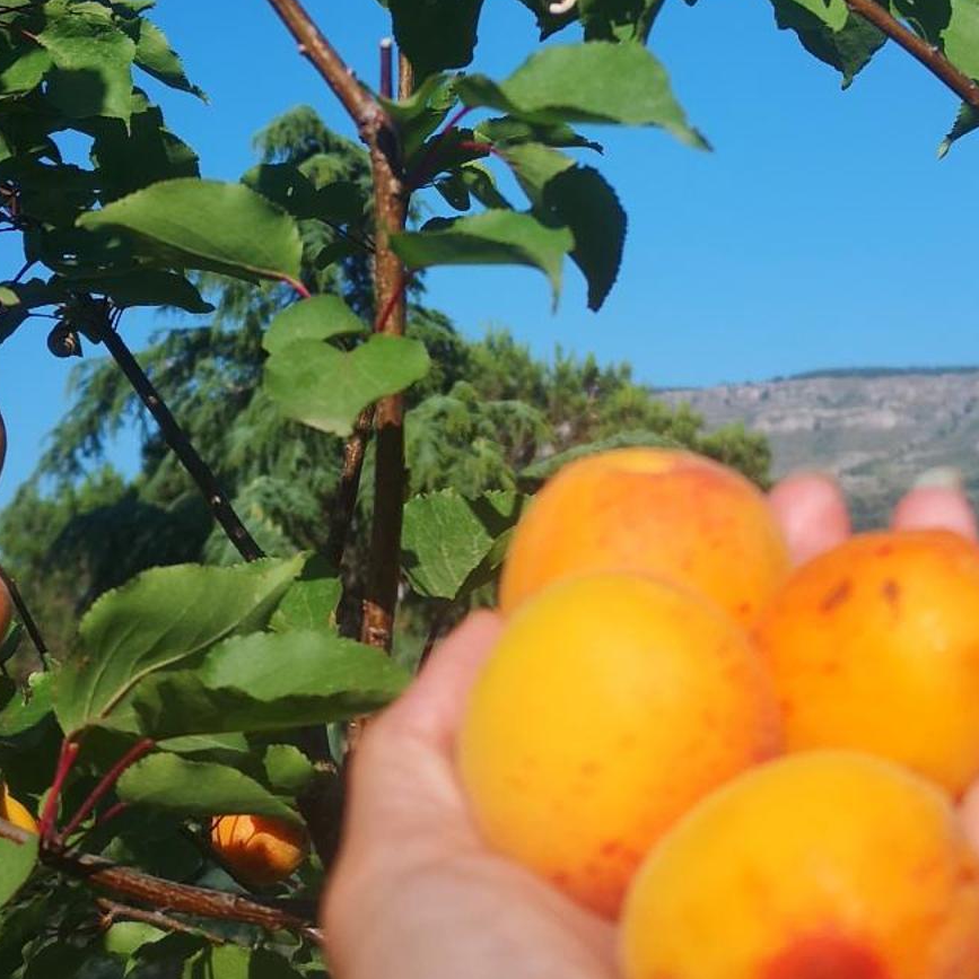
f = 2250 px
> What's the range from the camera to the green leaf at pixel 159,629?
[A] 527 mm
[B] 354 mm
[A]
